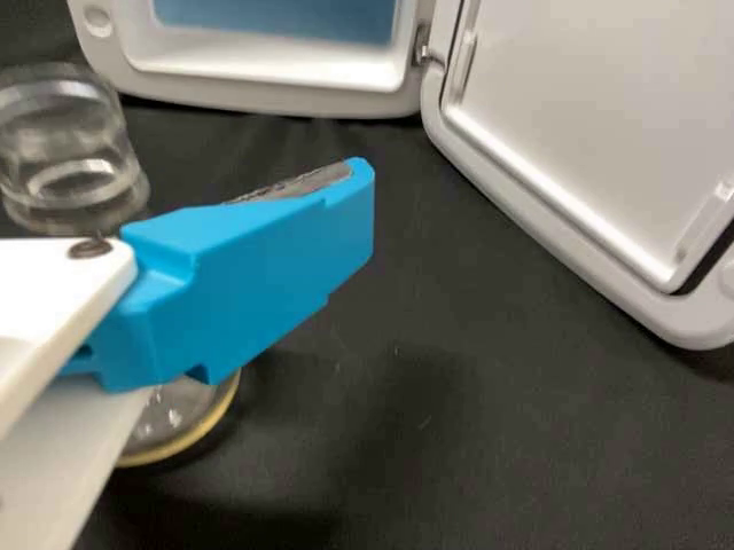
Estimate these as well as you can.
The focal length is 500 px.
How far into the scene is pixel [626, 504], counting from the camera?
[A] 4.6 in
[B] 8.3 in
[B]
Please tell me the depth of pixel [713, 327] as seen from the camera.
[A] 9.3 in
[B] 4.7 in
[A]
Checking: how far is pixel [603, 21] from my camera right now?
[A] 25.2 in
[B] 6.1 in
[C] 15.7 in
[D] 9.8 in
[D]
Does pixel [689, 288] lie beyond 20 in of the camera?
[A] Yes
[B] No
[B]
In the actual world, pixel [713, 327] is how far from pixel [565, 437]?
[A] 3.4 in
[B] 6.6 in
[A]
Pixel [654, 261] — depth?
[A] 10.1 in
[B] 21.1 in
[A]
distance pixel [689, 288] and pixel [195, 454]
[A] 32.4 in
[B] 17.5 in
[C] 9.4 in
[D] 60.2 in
[C]
